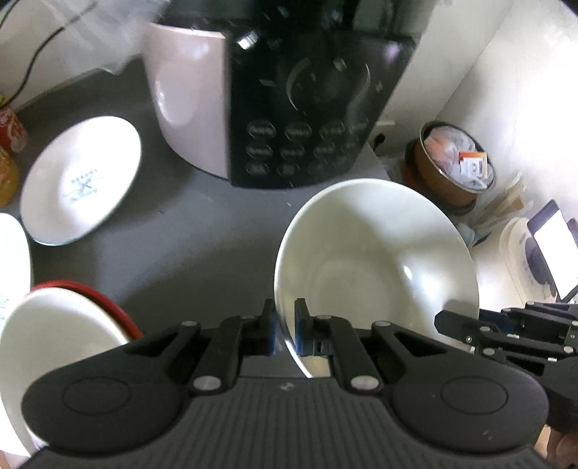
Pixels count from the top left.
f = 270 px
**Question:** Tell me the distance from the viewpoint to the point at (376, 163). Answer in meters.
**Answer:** The point at (376, 163) is at a depth of 0.321 m.

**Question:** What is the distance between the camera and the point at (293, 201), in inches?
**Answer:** In this image, the depth of the point at (293, 201) is roughly 11.0 in.

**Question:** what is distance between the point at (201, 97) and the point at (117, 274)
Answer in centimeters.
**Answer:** A straight line from the point at (201, 97) to the point at (117, 274) would be 17.9 cm long.

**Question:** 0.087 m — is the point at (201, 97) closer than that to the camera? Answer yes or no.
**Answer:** No

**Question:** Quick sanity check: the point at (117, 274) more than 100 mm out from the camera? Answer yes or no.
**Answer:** Yes

